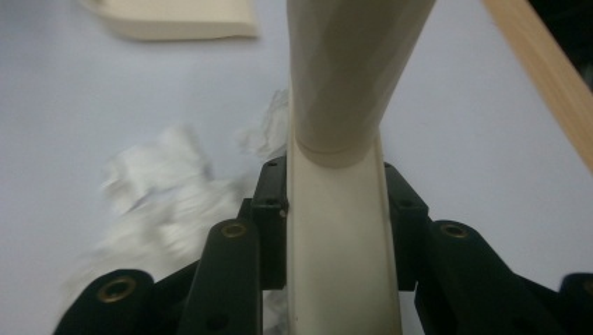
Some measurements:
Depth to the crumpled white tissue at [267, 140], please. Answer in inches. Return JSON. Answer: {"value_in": 7.0}
